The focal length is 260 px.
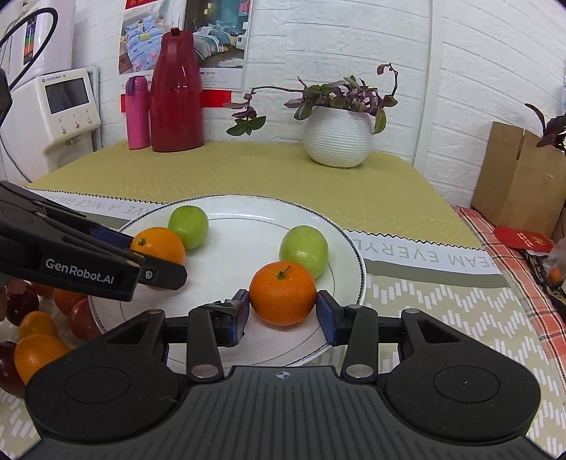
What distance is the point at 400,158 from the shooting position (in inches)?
23.98

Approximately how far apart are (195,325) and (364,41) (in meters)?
0.655

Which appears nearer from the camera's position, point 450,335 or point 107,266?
point 450,335

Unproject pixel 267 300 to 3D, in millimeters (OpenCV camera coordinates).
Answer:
(-9, 35, 131)

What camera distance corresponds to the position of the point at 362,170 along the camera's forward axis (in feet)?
1.597

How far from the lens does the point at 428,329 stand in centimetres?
7.7

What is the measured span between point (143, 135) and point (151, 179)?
0.967 feet

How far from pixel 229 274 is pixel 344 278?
0.291 feet

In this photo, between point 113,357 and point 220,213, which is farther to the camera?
point 220,213

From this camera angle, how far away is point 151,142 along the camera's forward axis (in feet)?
1.874

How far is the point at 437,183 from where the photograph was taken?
617mm

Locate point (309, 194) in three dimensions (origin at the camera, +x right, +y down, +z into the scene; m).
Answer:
(0.035, -0.051, 0.366)

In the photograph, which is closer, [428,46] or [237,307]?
[237,307]

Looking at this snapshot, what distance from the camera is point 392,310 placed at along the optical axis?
0.186m

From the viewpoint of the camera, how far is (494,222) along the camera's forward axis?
0.492 meters

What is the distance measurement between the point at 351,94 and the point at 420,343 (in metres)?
0.474

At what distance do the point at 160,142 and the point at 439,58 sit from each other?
0.704 meters

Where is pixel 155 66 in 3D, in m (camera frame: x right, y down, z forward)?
(-0.307, -0.389, 0.481)

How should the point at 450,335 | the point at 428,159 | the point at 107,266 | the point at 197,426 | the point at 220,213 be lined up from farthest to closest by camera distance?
1. the point at 428,159
2. the point at 220,213
3. the point at 107,266
4. the point at 450,335
5. the point at 197,426

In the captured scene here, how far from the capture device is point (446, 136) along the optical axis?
0.551 m

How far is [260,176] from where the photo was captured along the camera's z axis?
0.420 metres

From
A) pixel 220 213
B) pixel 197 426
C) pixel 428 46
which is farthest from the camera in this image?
pixel 428 46

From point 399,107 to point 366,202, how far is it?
0.359 m
